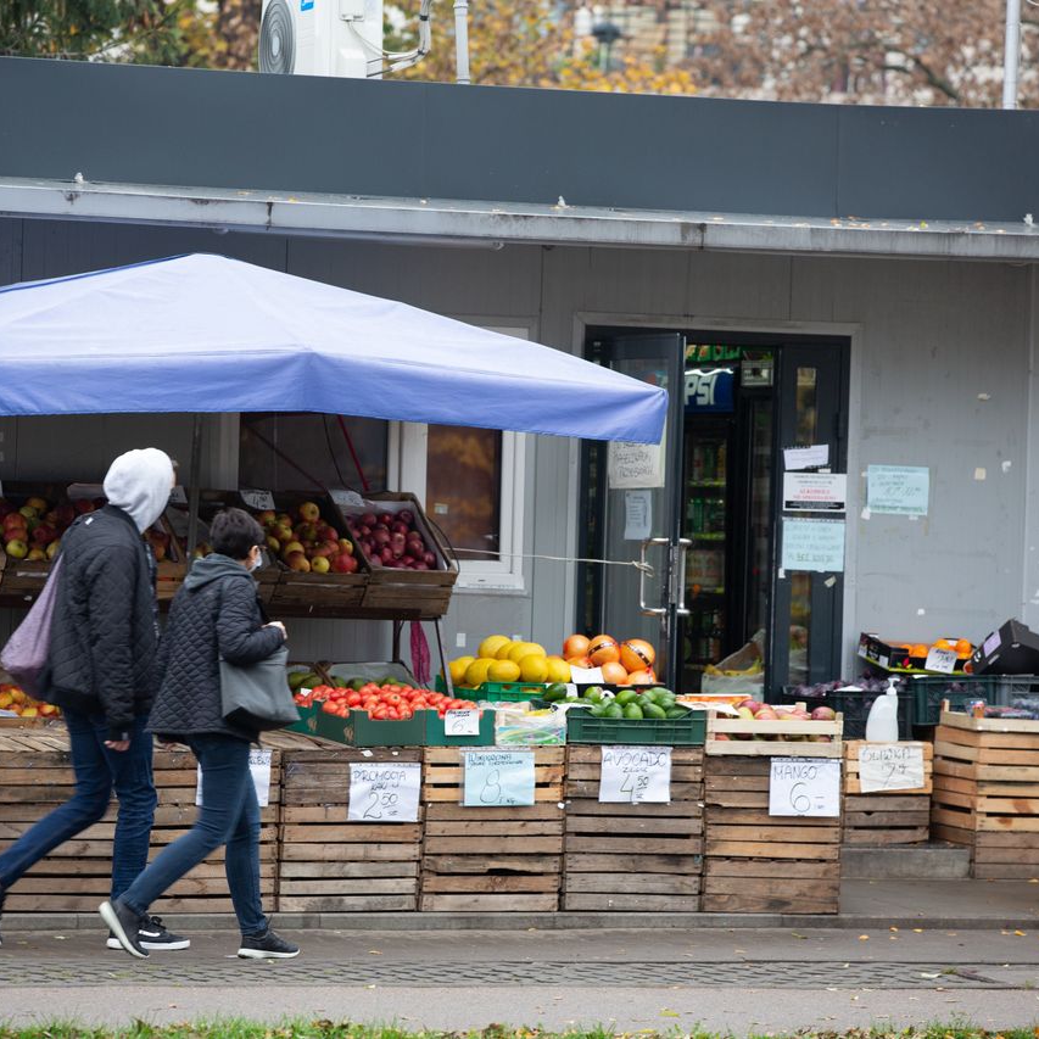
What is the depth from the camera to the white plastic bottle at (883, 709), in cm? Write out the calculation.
Opposite edges: (888, 684), (888, 742)
Actual size across the line of sight ≈ 31.8 cm
Apparent size = 742 − 684 = 58 px
Focal length ≈ 4020 px
Distance = focal length × actual size / apparent size = 4020 × 31.8 / 58 = 2204.1 cm
